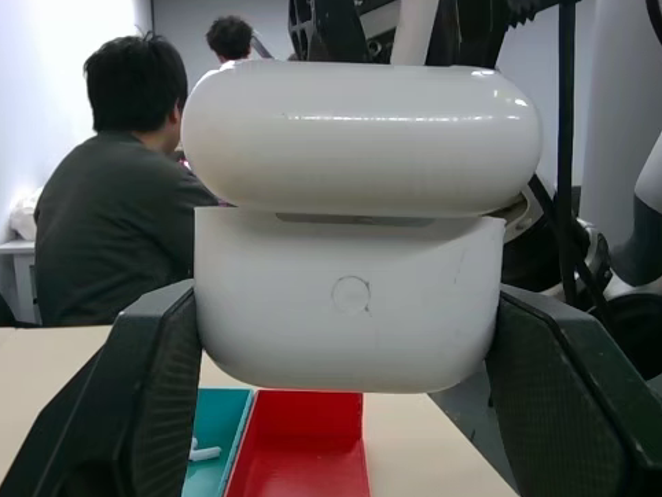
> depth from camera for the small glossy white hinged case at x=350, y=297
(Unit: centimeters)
8.4 centimeters.
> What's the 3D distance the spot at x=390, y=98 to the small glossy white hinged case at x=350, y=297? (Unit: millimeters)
About 30 millimeters.
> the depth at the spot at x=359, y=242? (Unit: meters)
It's 0.085 meters away.
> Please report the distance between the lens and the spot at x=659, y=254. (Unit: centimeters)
32.0 centimeters, roughly.
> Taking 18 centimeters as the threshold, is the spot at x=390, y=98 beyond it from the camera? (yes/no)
no
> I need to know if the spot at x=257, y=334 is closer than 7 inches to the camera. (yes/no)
yes
